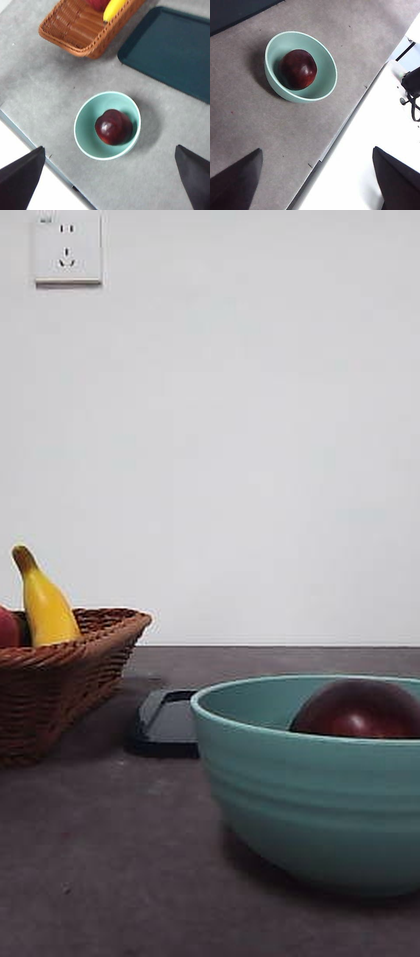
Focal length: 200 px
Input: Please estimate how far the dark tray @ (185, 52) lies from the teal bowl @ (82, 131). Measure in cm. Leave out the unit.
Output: 25
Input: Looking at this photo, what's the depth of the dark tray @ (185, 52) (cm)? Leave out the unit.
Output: 38
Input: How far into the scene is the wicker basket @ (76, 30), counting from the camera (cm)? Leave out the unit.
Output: 52
